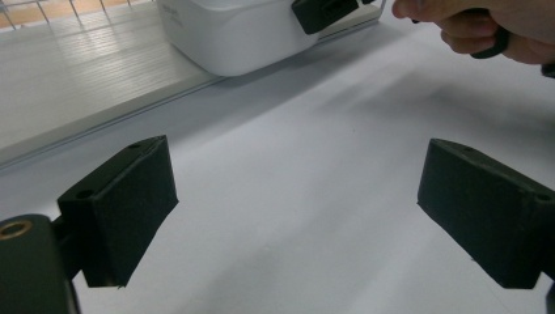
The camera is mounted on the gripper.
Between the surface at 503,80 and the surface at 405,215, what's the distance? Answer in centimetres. 21.3
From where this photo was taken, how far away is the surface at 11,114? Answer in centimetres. 18.1
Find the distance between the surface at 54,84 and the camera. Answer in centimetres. 20.3
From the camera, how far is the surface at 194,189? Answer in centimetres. 17.0
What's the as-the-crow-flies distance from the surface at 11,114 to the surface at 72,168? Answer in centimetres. 5.6
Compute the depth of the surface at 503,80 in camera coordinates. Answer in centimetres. 27.6
